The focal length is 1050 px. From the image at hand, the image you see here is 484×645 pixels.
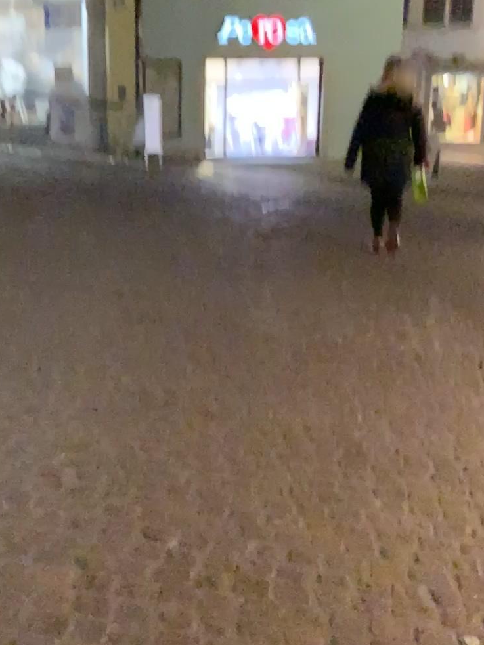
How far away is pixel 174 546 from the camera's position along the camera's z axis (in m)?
2.88

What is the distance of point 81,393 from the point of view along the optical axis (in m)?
4.11

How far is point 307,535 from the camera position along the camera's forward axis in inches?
119

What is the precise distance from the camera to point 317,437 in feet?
12.6

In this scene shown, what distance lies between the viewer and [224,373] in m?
4.54

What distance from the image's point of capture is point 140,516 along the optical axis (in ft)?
9.98

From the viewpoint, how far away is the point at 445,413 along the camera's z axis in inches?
166

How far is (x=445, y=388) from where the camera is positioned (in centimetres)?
454

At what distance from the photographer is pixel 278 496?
329cm
